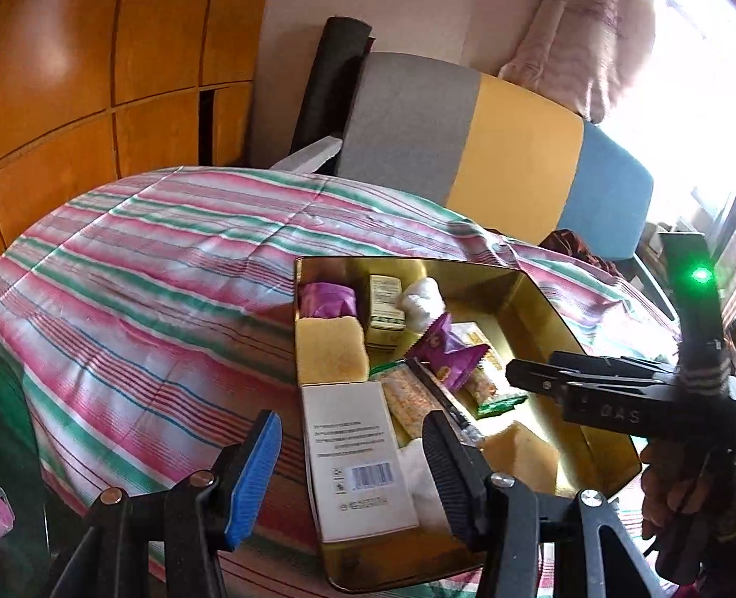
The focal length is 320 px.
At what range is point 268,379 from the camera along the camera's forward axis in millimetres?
246

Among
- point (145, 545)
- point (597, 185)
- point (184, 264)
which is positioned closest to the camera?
point (145, 545)

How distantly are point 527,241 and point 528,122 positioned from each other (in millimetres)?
396

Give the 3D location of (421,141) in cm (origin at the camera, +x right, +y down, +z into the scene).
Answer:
(17.0, -49.4, 90.9)

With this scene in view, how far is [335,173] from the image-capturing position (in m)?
1.01

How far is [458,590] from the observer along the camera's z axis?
0.450 feet

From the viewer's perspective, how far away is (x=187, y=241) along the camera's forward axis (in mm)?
373

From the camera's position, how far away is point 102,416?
177 millimetres

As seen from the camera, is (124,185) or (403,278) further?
(124,185)

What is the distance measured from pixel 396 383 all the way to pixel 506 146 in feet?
3.02

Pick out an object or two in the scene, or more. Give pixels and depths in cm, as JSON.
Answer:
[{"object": "white plastic wad", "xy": [421, 297], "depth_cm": 29.1}, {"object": "gold tin box", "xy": [531, 300], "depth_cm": 34.7}, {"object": "white carton", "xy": [358, 467], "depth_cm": 15.1}, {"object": "striped cloth", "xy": [148, 278], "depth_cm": 30.6}, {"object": "small green-gold box", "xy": [385, 310], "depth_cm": 28.8}]

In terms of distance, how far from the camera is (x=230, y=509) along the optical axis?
0.06m

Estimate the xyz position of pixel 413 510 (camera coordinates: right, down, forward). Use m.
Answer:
(0.024, 0.105, 0.136)

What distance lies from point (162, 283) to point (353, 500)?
0.994ft

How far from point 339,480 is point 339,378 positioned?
0.08 meters

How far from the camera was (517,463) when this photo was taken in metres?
0.16

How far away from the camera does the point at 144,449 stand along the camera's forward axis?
17.0cm
